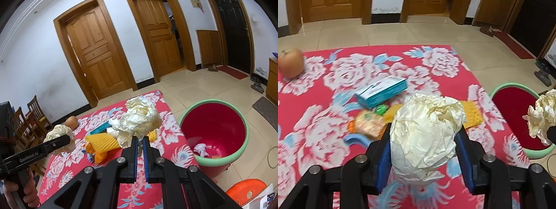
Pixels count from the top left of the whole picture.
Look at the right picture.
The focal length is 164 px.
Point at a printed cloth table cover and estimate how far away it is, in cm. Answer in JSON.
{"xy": [297, 136], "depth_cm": 20.1}
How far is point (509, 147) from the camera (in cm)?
28.3
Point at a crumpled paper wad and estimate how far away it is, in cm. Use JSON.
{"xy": [427, 136], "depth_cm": 9.2}
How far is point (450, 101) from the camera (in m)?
0.108
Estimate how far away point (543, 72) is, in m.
1.812
